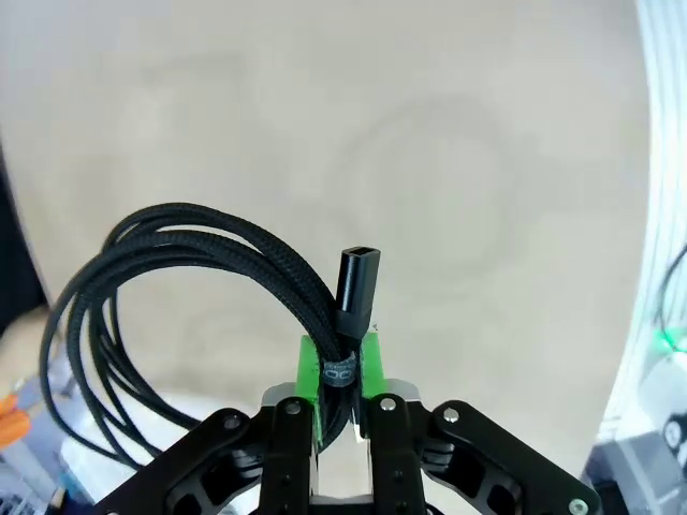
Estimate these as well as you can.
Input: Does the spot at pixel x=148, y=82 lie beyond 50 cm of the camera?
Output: no
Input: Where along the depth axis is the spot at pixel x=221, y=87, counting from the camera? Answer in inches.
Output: 9.8 in
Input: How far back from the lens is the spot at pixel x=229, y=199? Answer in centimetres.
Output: 28.2 cm
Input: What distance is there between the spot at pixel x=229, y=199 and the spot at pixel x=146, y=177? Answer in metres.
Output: 0.075 m
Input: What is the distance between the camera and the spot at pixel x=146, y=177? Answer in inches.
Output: 11.1 in
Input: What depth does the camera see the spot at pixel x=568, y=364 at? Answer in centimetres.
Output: 31.3 cm
